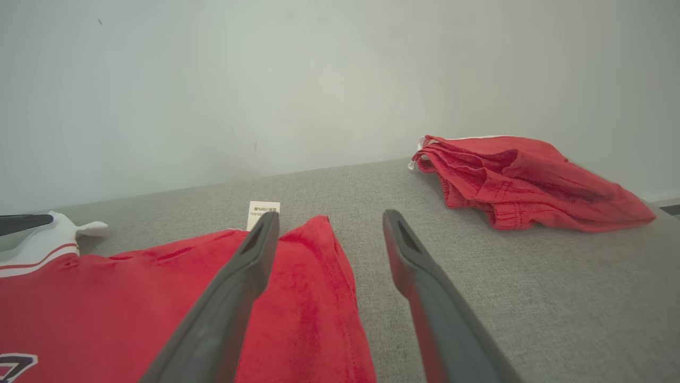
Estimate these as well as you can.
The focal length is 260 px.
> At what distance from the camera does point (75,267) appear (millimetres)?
approximately 204 millimetres
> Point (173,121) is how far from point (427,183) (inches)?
approximately 18.7 inches
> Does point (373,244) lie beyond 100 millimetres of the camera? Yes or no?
yes
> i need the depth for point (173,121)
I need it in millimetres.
approximately 484 millimetres
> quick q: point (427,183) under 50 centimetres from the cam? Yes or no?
yes
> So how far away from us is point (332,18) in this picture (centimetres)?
approximately 41.7 centimetres
